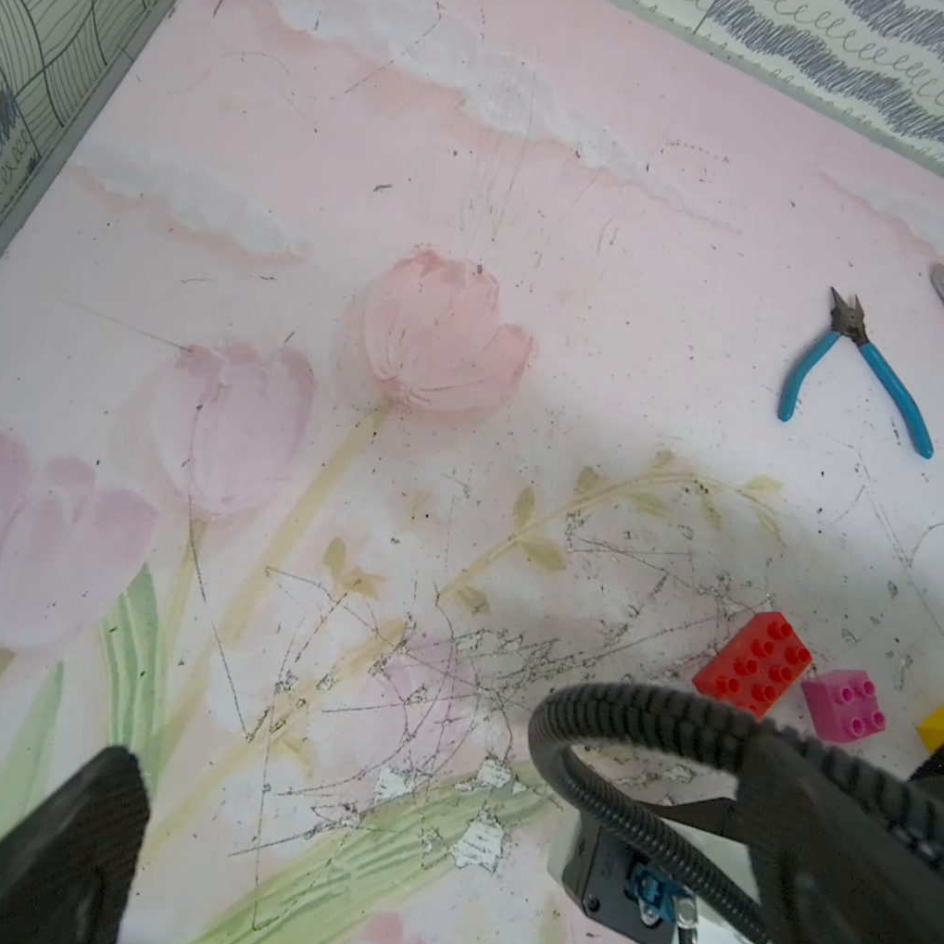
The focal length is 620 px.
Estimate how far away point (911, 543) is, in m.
0.427
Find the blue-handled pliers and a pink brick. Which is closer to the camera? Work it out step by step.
Blue-handled pliers: pixel (847, 309), depth ≈ 46.4 cm
Pink brick: pixel (840, 695), depth ≈ 35.6 cm
Comparison: 35.6 < 46.4
Closer: pink brick
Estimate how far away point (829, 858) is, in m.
0.075
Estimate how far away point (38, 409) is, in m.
0.327
